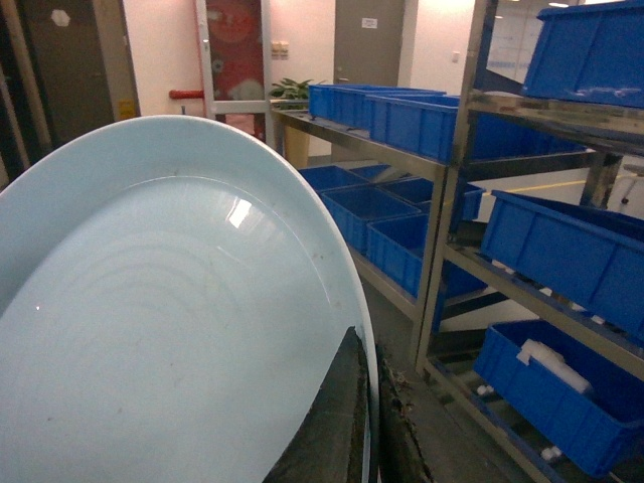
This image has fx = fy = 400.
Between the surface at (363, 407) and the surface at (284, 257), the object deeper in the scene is the surface at (284, 257).
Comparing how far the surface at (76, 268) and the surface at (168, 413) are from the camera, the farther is the surface at (76, 268).
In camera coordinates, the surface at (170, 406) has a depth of 12.1 cm.
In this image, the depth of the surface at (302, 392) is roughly 10.9 cm.
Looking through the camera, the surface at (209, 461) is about 11.2 cm away.
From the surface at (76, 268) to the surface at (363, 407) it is 12.5 cm.
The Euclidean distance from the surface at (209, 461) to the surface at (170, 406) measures 2.1 cm.
